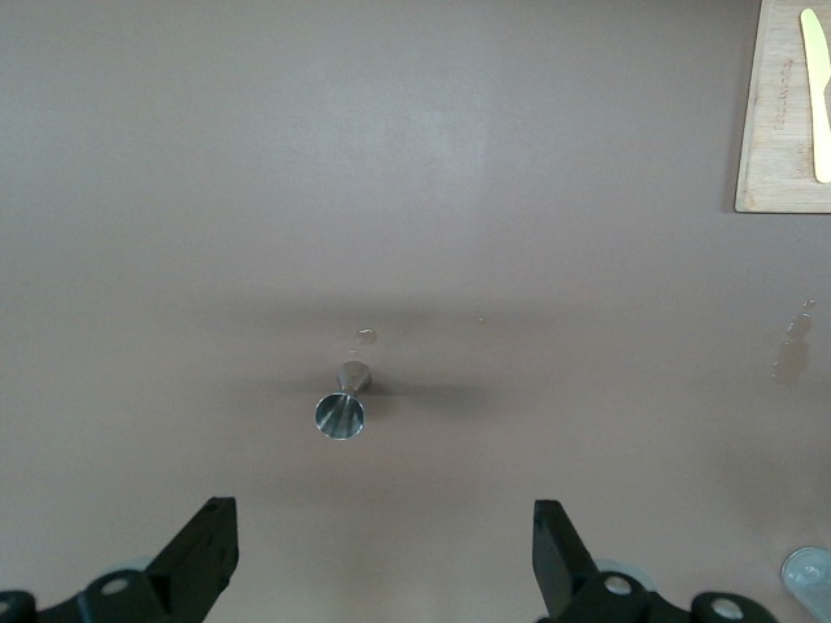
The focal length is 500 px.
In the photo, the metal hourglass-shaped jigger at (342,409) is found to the left of the gripper.
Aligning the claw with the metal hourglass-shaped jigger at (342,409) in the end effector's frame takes 6.5 cm to the left and 5.4 cm down.
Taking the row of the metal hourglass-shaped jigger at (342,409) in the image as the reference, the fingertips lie below it.
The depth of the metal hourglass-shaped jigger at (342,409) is 48.2 cm.
